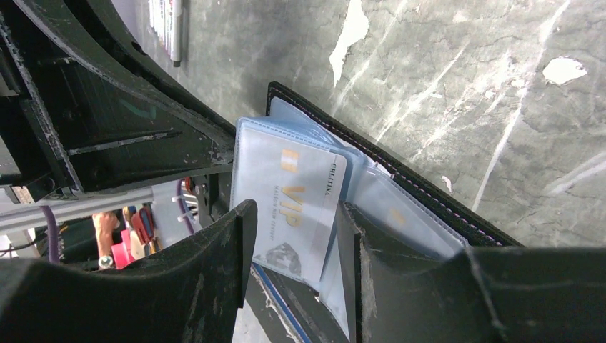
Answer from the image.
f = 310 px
the silvery VIP credit card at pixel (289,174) along-axis distance ahead of gripper	1.3 cm
